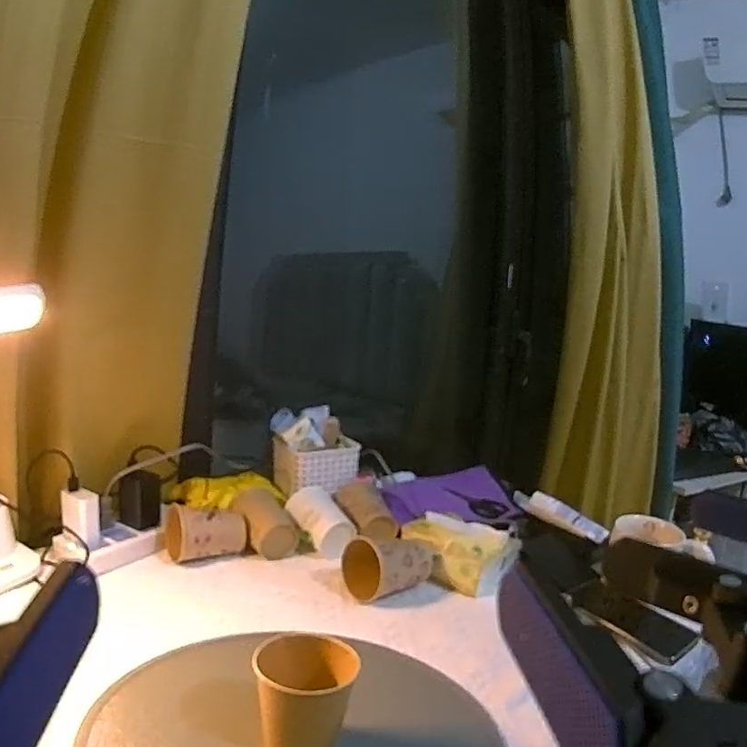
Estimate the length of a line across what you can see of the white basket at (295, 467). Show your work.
Actual span ~ 11.9 cm
Edge pixels: (273, 466), (358, 467)
Apparent span = sqrt((358 - 273)**2 + (467 - 466)**2) = 85 px
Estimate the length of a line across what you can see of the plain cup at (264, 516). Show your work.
Actual span ~ 10.1 cm
Edge pixels: (250, 487), (284, 557)
Apparent span = sqrt((284 - 250)**2 + (557 - 487)**2) = 78 px
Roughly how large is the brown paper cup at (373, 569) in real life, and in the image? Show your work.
Actual span ~ 9.9 cm
Edge pixels: (342, 567), (430, 575)
Apparent span = sqrt((430 - 342)**2 + (575 - 567)**2) = 88 px
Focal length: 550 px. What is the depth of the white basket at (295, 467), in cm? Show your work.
Distance from the camera = focal length * actual span / apparent span = 550 * 11.9 / 85 = 77.0 cm
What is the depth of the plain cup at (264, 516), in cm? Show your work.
Distance from the camera = focal length * actual span / apparent span = 550 * 10.1 / 78 = 71.2 cm
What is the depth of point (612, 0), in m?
0.96
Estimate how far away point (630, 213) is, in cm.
110.8
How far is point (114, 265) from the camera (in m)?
0.59
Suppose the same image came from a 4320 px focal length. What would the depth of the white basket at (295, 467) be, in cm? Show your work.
Distance from the camera = focal length * actual span / apparent span = 4320 * 11.9 / 85 = 604.8 cm
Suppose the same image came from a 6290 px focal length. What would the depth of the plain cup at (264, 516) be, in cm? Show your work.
Distance from the camera = focal length * actual span / apparent span = 6290 * 10.1 / 78 = 814.5 cm
